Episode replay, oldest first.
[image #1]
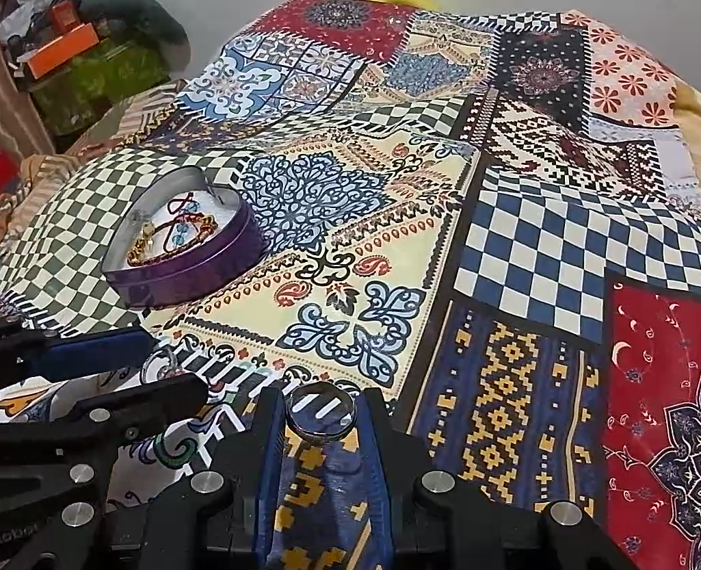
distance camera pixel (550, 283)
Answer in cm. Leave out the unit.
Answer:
20.3
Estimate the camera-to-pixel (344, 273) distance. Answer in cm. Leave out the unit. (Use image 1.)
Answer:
19.9
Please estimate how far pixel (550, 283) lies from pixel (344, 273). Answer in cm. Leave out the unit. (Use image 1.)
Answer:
10.7
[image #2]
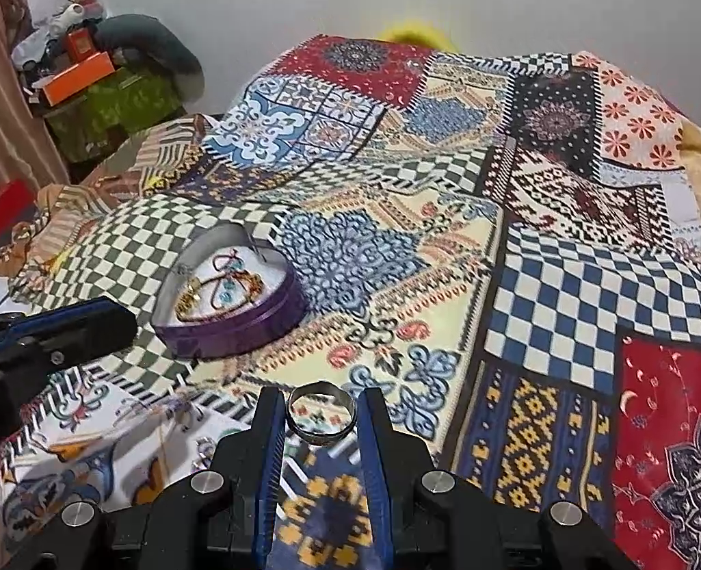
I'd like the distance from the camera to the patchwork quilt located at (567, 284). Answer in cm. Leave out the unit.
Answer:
24.1
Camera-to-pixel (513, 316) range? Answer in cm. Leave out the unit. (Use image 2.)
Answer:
22.9
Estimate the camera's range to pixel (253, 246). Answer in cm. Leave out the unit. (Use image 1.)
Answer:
24.3
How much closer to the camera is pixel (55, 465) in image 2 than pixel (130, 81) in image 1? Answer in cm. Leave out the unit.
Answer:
116.8
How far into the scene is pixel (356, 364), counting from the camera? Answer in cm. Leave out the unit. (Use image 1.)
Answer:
17.0
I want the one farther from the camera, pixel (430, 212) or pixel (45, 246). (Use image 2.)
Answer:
pixel (45, 246)
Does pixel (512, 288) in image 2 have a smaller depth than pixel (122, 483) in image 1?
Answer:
No.
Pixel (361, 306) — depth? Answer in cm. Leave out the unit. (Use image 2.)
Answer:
23.9
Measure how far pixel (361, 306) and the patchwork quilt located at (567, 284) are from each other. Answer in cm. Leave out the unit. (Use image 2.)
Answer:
13.0
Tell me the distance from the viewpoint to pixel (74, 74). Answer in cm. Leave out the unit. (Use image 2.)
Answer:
113.9
